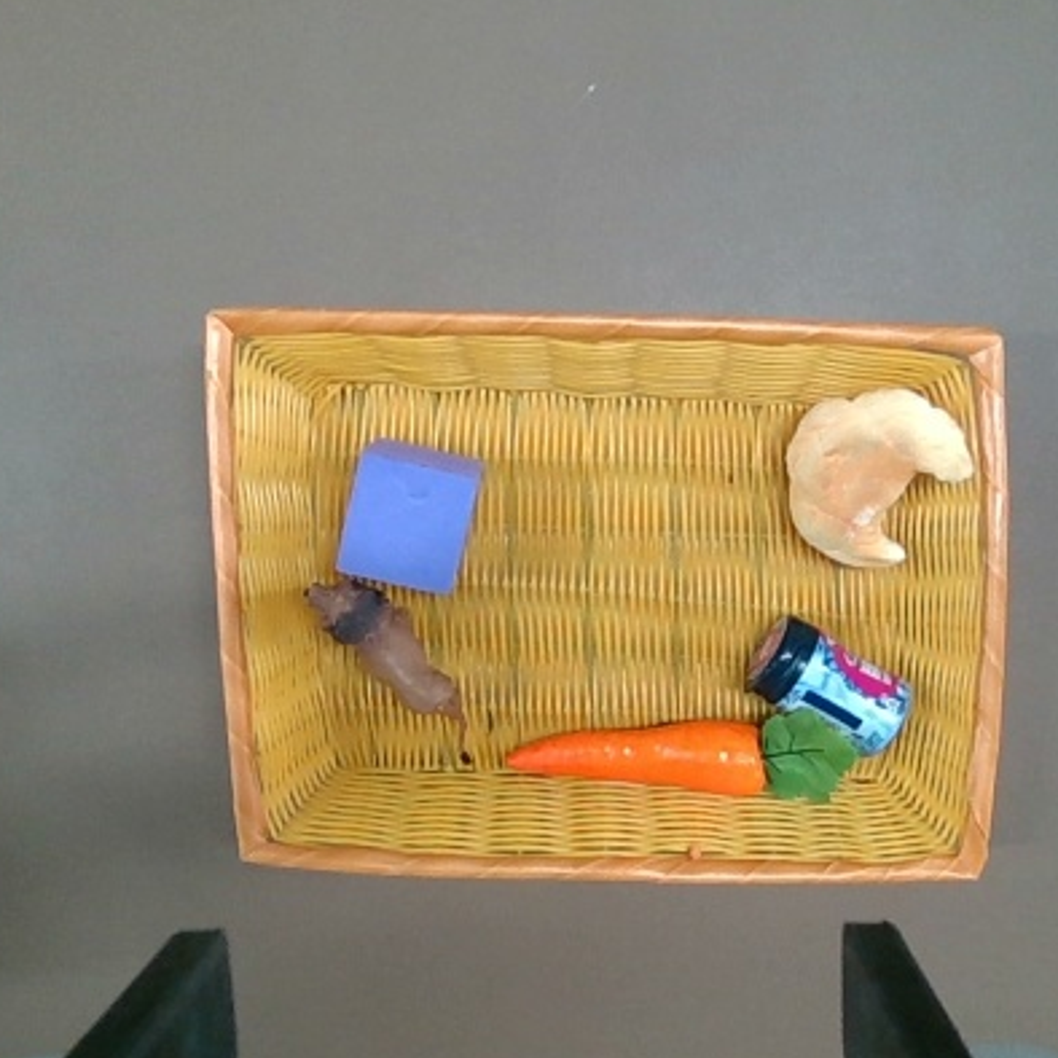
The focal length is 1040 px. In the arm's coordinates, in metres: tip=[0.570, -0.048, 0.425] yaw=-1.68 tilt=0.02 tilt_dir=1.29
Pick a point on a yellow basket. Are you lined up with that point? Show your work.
Yellow basket: at (637, 557)
Going straight down, the gripper lands at: (597, 585)
Gap right in the picture ≈ 0.023 m
Gap up in the picture ≈ 0.015 m
Picture right, in the arm's axes = (cos(yaw), sin(yaw)) = (cos(-1.68), sin(-1.68)) = (-0.109, -0.994)
Picture up, in the arm's axes = (-sin(yaw), cos(yaw)) = (0.994, -0.109)
Move = gap right · picture right + gap up · picture up = 0.023 · (-0.109, -0.994) + 0.015 · (0.994, -0.109) = (0.012, -0.024) m
Target = tip + move = (0.570, -0.048) + (0.012, -0.024) = (0.582, -0.072) m
Distance to move = √(0.012² + (-0.024)²) = 0.027 m
Lined up (within 0.02 m)? 0.027 ≥ 0.02, so no
